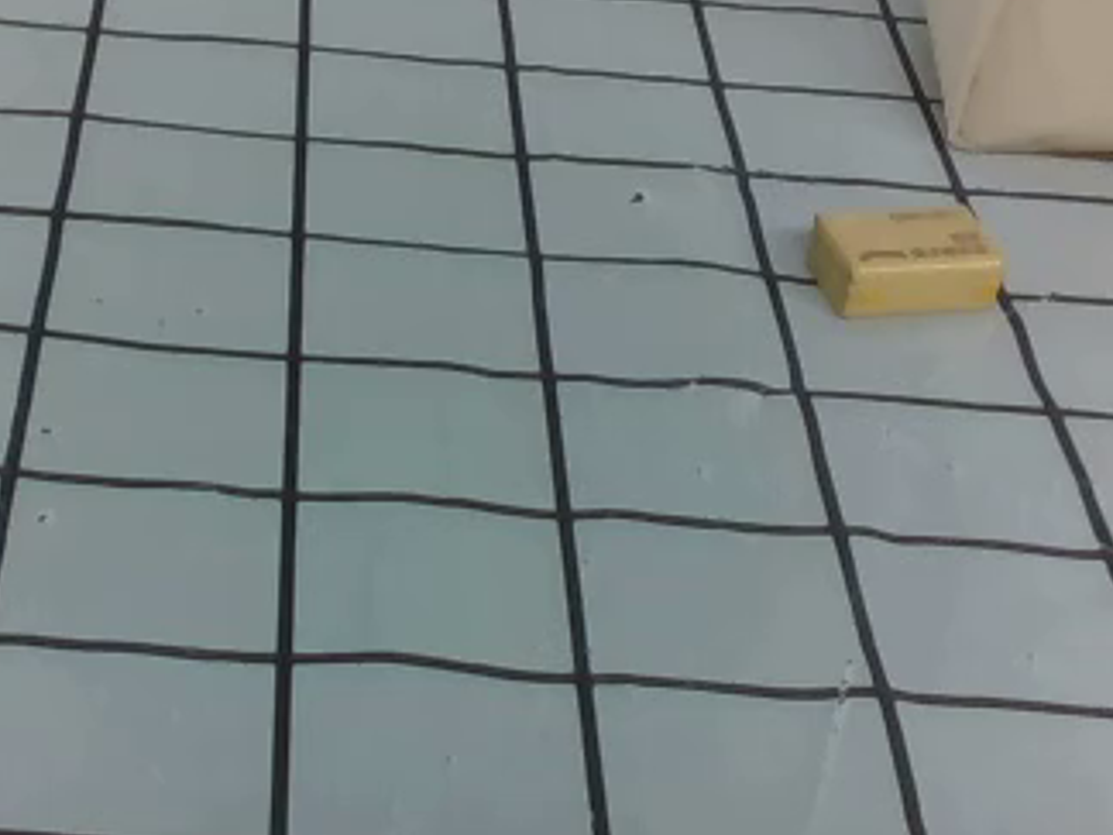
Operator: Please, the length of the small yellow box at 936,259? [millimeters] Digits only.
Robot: 36
